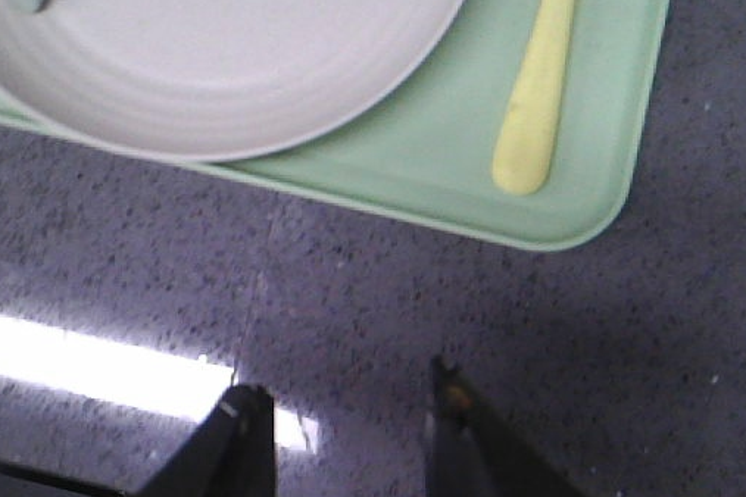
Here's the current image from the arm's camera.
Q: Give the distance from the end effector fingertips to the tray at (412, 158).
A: 7.6 inches
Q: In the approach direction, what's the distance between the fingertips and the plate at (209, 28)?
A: 8.4 inches
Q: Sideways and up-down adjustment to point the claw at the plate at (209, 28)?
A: left: 2.2 inches, up: 1.8 inches
